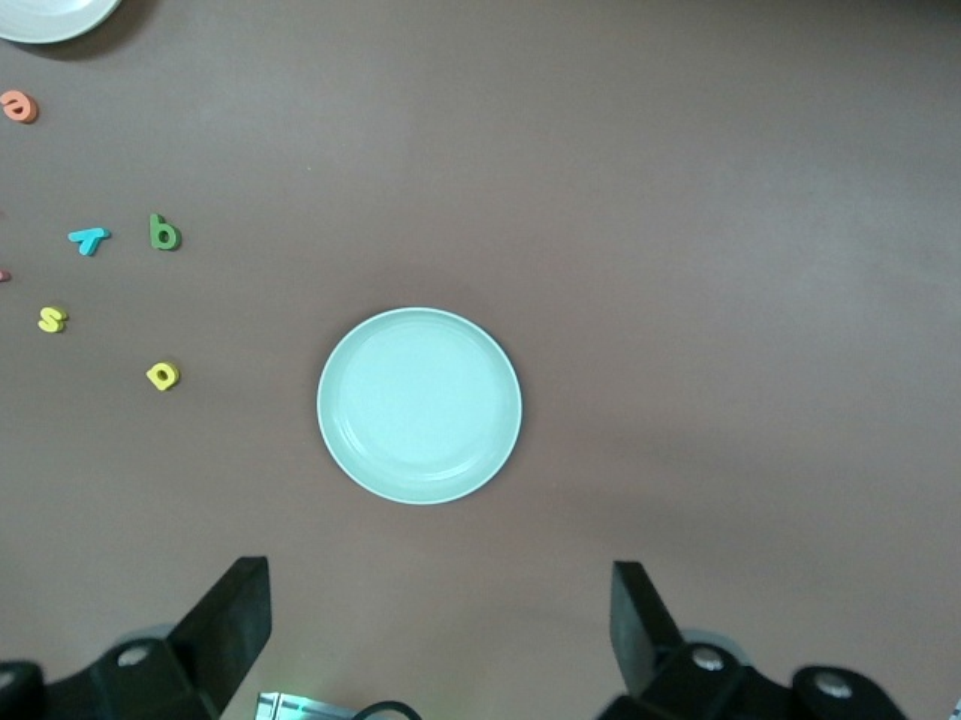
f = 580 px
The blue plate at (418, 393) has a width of 19.8 centimeters.
